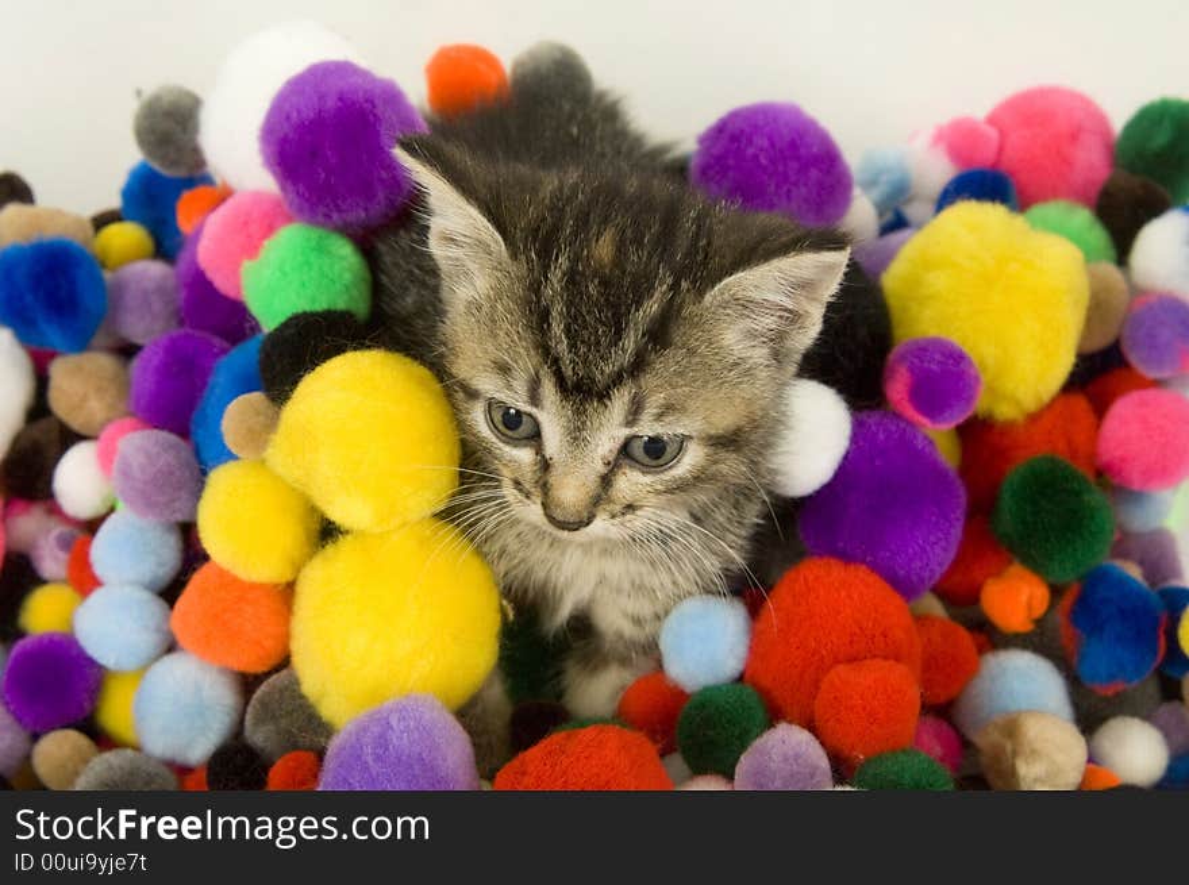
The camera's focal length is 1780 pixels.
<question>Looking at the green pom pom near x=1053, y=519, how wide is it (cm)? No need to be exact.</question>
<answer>Just about 3 centimetres.</answer>
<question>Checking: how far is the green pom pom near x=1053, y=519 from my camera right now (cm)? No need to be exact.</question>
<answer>Looks like 41 centimetres.</answer>
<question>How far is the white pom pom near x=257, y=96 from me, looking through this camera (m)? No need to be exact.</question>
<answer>Somewhere near 0.44 metres.</answer>
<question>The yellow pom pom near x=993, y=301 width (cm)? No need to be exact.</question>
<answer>5 centimetres, roughly.</answer>
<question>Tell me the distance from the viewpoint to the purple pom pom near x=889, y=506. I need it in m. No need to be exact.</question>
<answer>The depth is 0.41 metres.</answer>
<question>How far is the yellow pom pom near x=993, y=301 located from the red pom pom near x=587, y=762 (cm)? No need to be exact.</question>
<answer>Around 15 centimetres.</answer>
